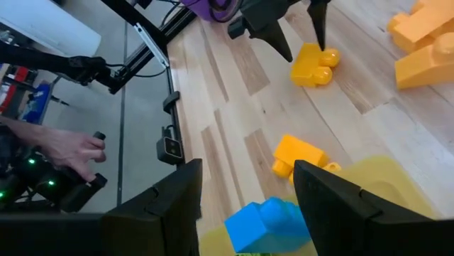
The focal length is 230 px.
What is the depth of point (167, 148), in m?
0.463
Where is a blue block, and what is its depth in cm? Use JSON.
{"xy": [267, 228], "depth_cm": 20.3}
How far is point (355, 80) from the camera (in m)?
0.341
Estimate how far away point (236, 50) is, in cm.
53.0
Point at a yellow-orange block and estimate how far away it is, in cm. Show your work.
Pixel: (311, 74)
Edges: (294, 61), (331, 71)
Size in pixels = √((331 − 294)² + (71 − 61)²) = 38 px
Real size ≈ 6.2 cm
Distance = focal length × real size ÷ size in pixels = 230 × 6.2 ÷ 38 = 37.5 cm
